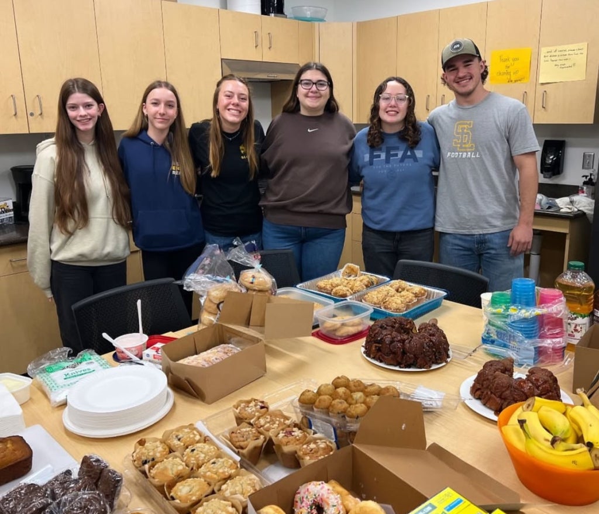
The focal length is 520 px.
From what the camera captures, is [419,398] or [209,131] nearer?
[419,398]

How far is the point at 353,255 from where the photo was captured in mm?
4609

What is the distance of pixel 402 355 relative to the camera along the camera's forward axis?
142cm

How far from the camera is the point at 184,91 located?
3627mm

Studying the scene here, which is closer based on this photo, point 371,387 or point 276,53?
point 371,387

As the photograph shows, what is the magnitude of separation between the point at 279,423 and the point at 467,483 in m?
0.38

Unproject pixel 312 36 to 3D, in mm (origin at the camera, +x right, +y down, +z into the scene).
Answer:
(103, -1813, 4285)

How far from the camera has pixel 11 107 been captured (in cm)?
292

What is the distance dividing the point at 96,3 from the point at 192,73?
736mm

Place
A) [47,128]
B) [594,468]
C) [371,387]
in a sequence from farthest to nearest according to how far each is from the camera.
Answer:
[47,128]
[371,387]
[594,468]

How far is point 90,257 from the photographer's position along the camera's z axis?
2273 millimetres

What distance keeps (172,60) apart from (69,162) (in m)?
1.69

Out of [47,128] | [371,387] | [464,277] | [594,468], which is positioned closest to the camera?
[594,468]

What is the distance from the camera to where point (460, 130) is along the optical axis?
2.44 metres

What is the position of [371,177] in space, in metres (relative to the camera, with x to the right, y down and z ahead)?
(0.35, -0.39, 2.54)

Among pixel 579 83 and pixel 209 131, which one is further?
pixel 579 83

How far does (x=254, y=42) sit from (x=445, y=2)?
158 cm

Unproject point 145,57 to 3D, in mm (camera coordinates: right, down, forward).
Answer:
(-1006, -1302, 3402)

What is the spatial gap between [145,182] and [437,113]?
143 cm

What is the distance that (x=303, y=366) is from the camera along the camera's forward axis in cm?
148

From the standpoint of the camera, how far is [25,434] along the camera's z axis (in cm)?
113

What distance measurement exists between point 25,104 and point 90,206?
3.85 feet

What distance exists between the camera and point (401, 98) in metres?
2.40
